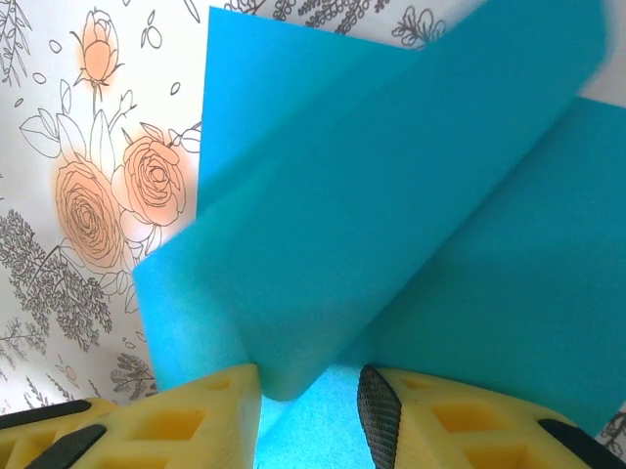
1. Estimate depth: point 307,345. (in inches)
Roughly 3.5 in.
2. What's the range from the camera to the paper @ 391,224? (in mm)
Roughly 72 mm.
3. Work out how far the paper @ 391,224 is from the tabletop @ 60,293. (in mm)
Roughly 154 mm.
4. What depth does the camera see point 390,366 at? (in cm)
Roughly 8.6 cm.
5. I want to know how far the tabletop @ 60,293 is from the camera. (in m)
Roughly 0.161 m.
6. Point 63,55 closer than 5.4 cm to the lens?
No.
